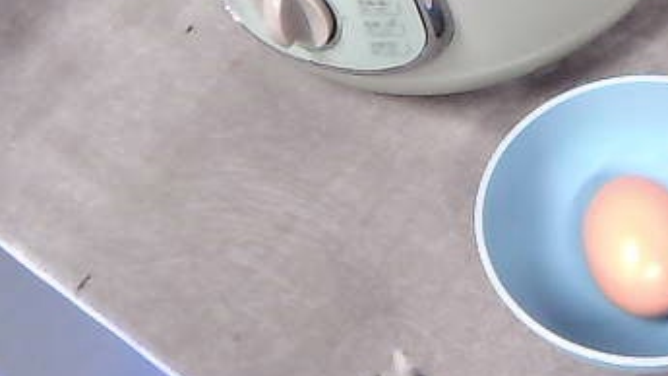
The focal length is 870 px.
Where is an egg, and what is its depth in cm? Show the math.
Position in the image: (639, 235)
Endpoints: (641, 177), (641, 314)
Apparent size = 314 - 177 = 137 px
True size: about 5.6 cm
Distance from the camera = focal length * true size / apparent size = 870 * 5.6 / 137 = 35.6 cm
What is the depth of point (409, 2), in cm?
34.2
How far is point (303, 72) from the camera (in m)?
0.46
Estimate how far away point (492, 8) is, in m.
0.35
